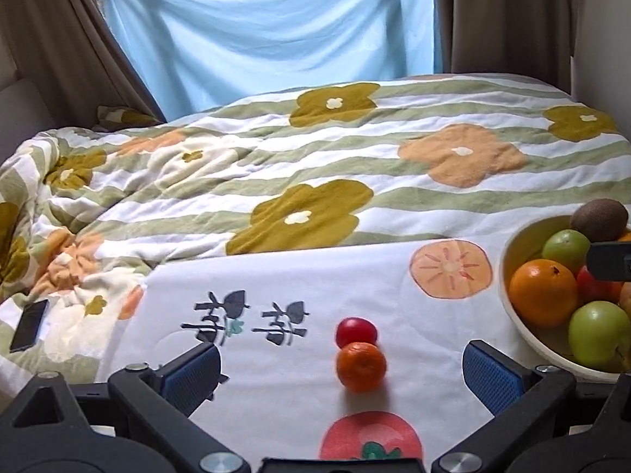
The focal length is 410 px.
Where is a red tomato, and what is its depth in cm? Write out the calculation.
Position in the image: (357, 332)
Edge pixels: (335, 333), (376, 329)
Size in pixels = sqrt((376 - 335)^2 + (333 - 329)^2) = 41 px
True size: about 3.4 cm
Distance from the camera = focal length * true size / size in pixels = 410 * 3.4 / 41 = 34.0 cm
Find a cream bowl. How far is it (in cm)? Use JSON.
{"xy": [512, 313], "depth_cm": 29.9}
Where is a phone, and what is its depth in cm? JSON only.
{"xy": [29, 325], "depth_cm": 67.2}
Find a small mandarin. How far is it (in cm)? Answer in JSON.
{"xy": [360, 366], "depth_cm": 29.5}
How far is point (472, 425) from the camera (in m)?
0.272
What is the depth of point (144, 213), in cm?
93.1
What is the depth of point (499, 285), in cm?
32.3
